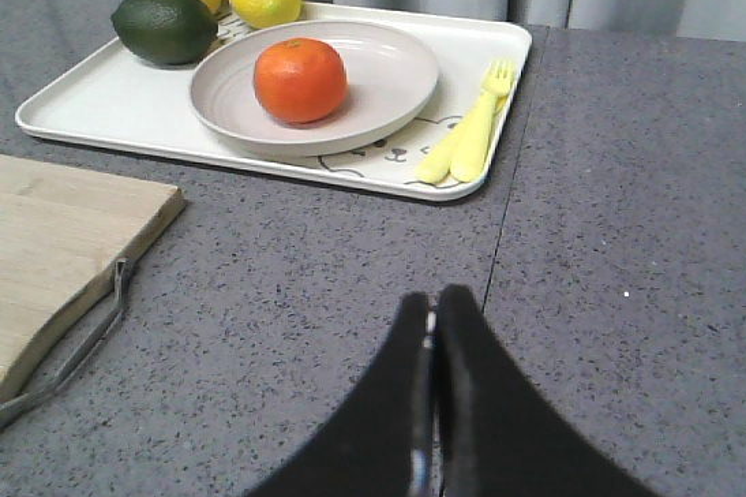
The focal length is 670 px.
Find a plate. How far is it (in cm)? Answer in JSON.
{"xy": [392, 70], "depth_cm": 58.8}
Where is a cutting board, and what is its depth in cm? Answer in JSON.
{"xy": [68, 219], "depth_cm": 42.3}
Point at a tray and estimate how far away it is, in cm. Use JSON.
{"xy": [119, 103], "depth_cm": 56.1}
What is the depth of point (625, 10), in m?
0.664
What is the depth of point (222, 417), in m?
0.325
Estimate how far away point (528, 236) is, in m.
0.424
